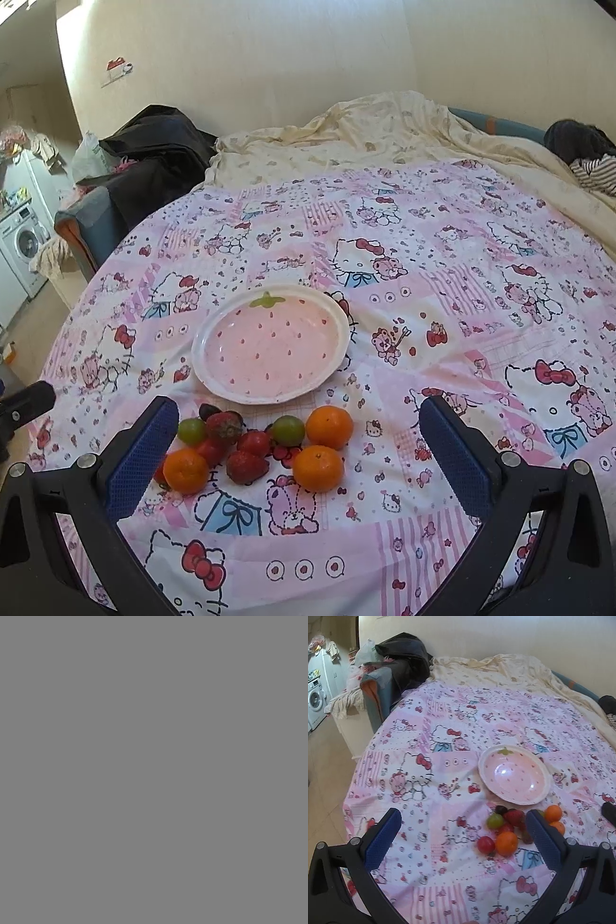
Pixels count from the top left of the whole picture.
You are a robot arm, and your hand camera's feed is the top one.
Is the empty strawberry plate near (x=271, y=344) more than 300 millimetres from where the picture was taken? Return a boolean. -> True
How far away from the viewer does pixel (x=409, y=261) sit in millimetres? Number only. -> 441
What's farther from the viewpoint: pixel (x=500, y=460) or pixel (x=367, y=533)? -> pixel (x=367, y=533)
